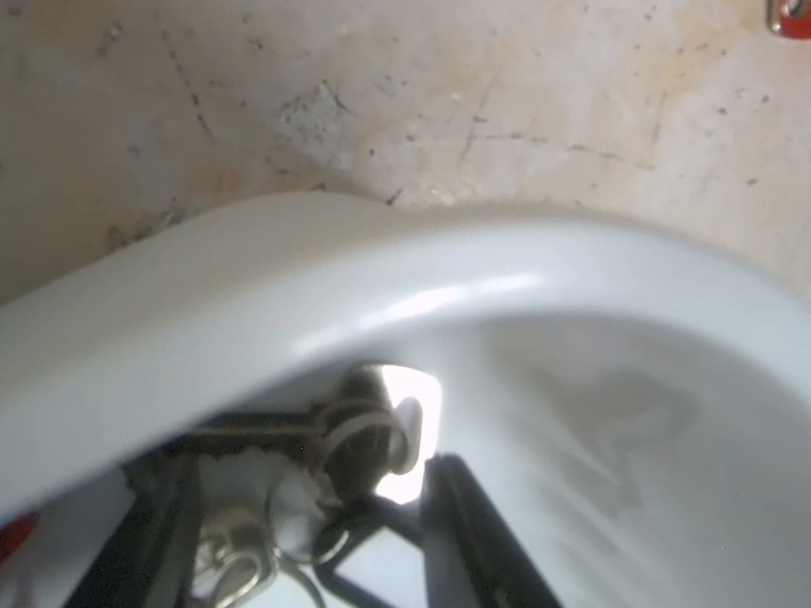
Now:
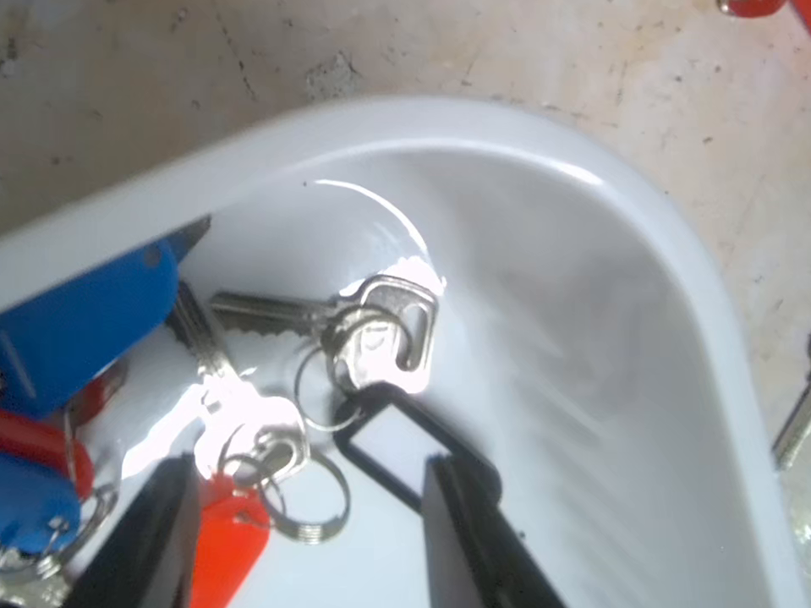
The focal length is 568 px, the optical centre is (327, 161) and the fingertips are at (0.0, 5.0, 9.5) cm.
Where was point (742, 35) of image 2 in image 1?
[792, 59]
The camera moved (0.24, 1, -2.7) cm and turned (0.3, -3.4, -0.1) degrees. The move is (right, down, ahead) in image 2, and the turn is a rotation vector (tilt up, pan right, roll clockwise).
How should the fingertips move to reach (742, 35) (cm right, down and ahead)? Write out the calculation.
Same point in image 1: (792, 59)
Lens distortion: small
With the camera's turn undone = (792, 59) rotated by (-0.3, 3.4, 0.1) degrees = (851, 58)
Parallax in x = 851 − 742 = 109 px
Pixels from centre = 851 − 327 = 524 px
Depth = (focal length × move right − pixels from centre × move ahead) ÷ parallax = (568 × 0.24 − 524 × (-2.7)) ÷ 109 = (136.32 − (-1414.8)) ÷ 109 = 1551.12 ÷ 109 = 14.2 cm
Right of the camera ≈ 10.4 cm
Down from the camera ≈ -3.0 cm
From the fingertips = (right, down, depth) − fingertips = (10.4, -3.0, 14.2) − (0.0, 5.0, 9.5) = (10.4, -8.0, 4.7) cm
Would the fingertips close on that exact spot? no
